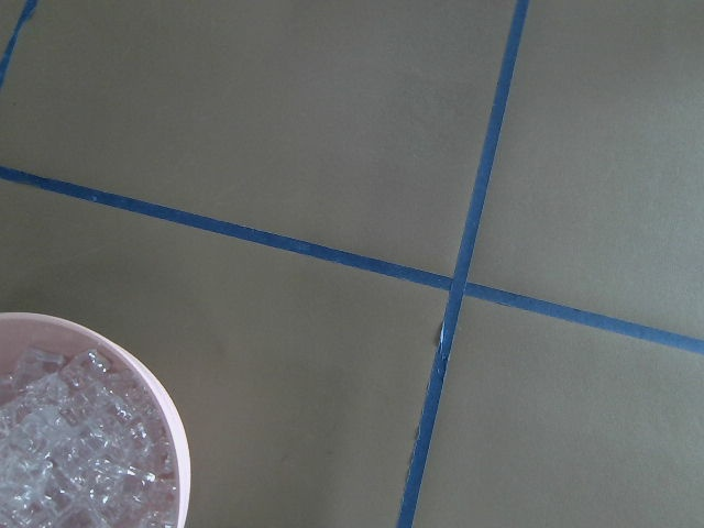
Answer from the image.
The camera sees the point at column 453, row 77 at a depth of 41.3 cm.
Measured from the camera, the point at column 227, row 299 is 38.3 cm away.
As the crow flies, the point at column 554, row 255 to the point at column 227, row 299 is 25.0 cm.
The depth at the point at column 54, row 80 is 41.7 cm.
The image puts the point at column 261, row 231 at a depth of 39.2 cm.
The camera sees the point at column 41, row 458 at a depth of 31.1 cm.
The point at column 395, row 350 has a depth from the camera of 37.5 cm.
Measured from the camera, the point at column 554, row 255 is 38.6 cm away.
